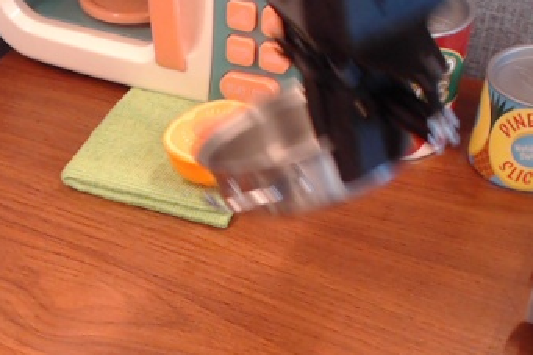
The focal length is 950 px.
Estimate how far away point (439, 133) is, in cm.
33.1
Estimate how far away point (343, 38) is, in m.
0.336
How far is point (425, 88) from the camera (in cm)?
31.8
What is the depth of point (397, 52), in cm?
33.3
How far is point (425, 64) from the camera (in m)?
0.323
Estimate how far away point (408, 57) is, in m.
0.329
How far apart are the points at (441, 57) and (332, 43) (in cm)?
4.2
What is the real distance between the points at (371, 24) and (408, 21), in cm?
1.7
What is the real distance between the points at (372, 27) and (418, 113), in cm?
3.5
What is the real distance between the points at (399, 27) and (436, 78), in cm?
3.8
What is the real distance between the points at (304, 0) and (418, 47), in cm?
4.6
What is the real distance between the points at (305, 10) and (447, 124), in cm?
6.8
